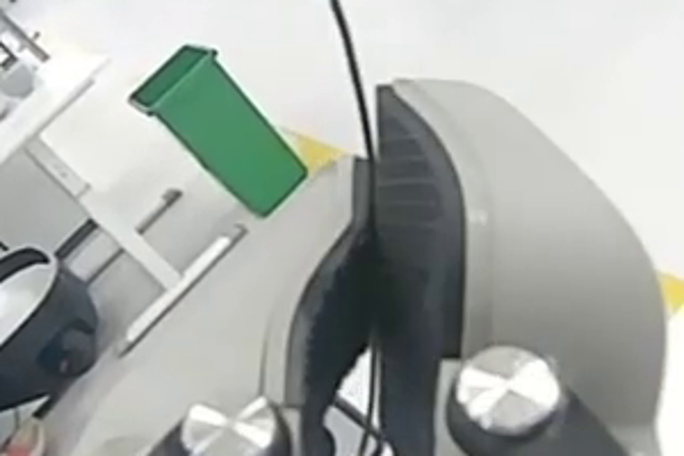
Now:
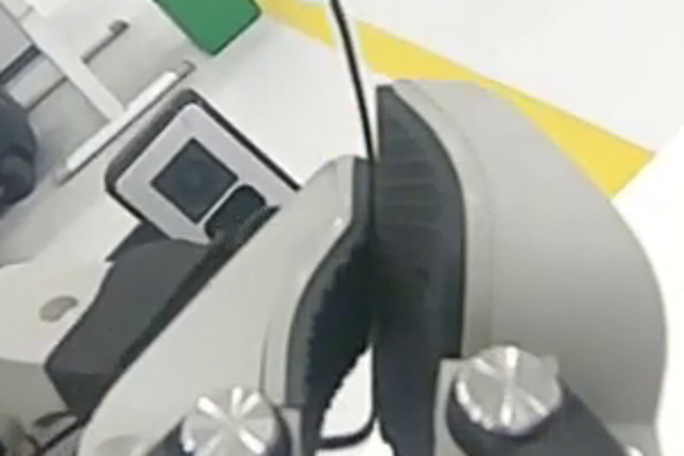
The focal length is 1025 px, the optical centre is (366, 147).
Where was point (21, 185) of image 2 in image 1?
[83, 359]
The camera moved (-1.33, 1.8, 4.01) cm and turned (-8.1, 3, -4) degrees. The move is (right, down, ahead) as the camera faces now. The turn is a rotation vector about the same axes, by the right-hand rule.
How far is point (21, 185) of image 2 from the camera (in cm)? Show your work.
Match in image 1: (83, 359)
Lens distortion: small
Without the rotation = (83, 359) rotated by (8.1, -3, 4) degrees = (21, 192)
Disparity in y = 192 − 185 = 7 px, too small to triangulate
Depth by eye ≈ 278.9 cm
